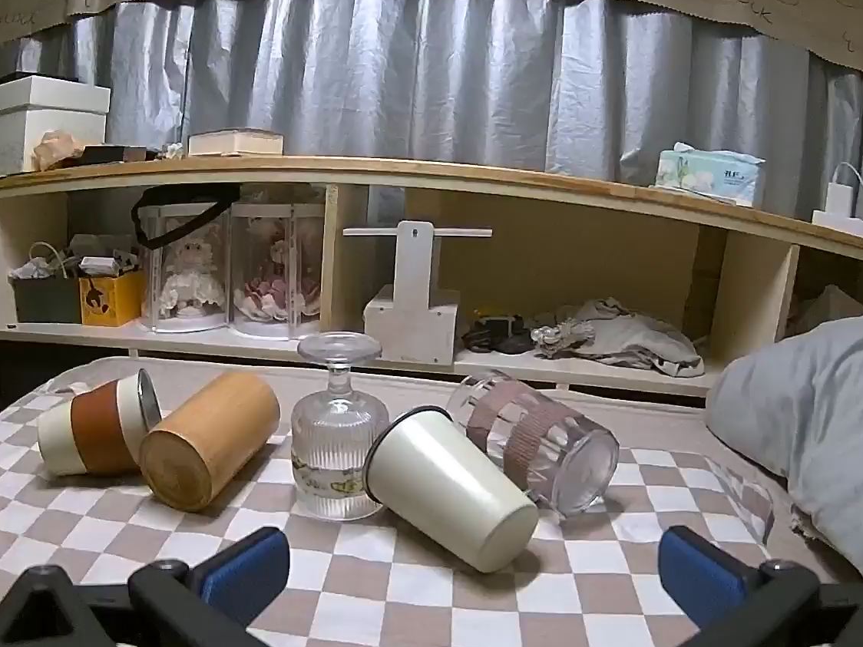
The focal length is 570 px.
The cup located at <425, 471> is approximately 6.5 centimetres in width.
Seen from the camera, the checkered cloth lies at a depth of 32.0 centimetres.
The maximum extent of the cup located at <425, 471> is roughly 11.9 centimetres.
